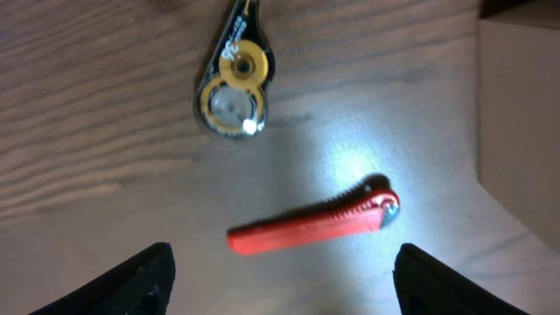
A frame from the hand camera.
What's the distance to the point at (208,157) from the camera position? 0.213 m
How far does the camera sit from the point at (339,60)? 0.182 m
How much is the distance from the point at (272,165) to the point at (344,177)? 0.058 m
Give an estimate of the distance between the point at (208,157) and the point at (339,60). 0.115 m
